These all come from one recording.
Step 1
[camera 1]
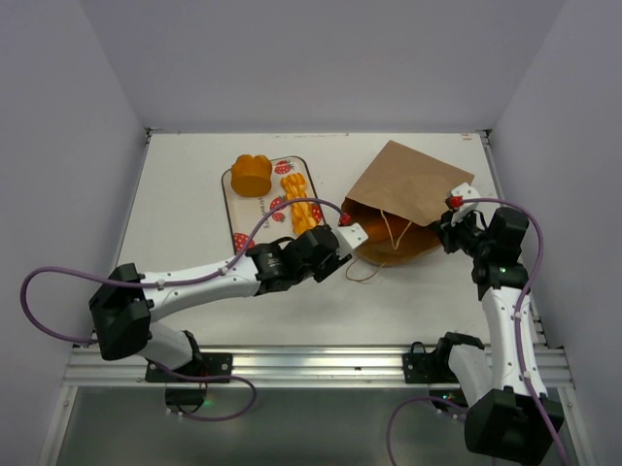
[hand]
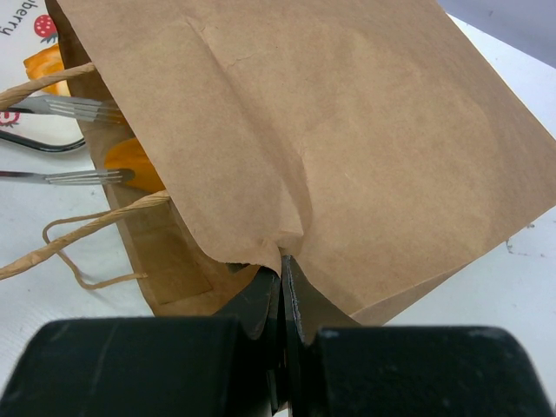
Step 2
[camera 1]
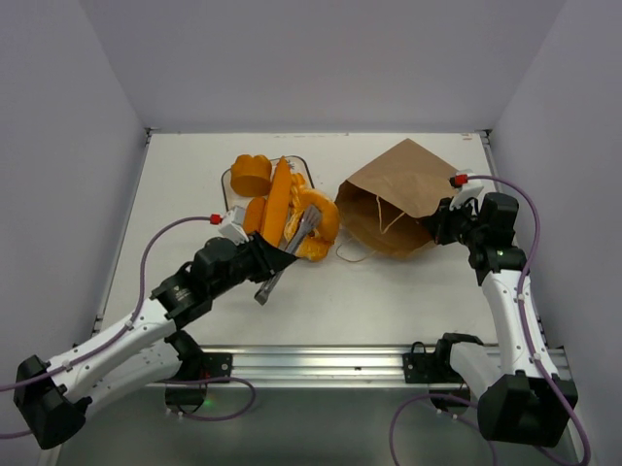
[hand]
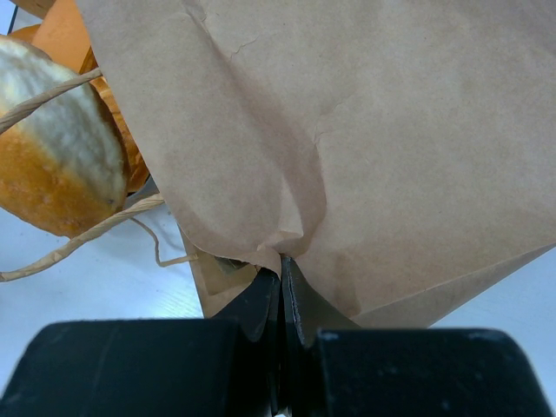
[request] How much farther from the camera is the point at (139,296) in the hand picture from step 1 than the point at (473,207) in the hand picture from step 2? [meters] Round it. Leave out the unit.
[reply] 0.14
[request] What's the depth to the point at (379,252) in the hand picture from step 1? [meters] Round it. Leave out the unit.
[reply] 0.16
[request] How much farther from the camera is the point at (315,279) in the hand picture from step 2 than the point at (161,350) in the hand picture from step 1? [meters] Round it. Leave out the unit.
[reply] 0.12
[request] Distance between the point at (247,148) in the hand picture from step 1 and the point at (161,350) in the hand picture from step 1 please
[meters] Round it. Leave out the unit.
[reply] 0.12
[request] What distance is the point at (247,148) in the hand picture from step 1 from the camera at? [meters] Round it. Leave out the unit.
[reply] 0.14
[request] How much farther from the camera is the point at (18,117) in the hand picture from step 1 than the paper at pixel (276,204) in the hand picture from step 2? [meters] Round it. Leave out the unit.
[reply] 0.20
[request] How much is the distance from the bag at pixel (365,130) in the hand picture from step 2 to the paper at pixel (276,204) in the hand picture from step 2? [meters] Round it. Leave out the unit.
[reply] 0.07
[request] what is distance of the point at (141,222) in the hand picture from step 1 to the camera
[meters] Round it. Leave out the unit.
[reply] 0.30
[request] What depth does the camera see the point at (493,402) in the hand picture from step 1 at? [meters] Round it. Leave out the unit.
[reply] 0.03
